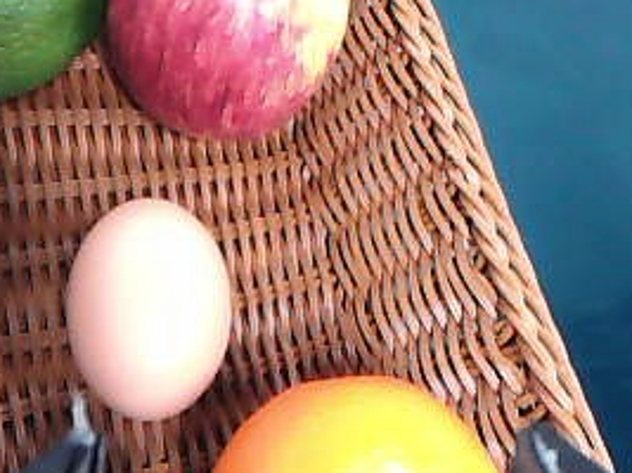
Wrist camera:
Q1. If this photo were flipped vertically, which side would the egg at (150,284) be on, left or right?
[A] left [B] right
A1. A

Q2. Would a gripper starting at the right edge of the image have less or more risk of hitting the egg at (150,284) than one at the left edge?
[A] less [B] more
A2. A

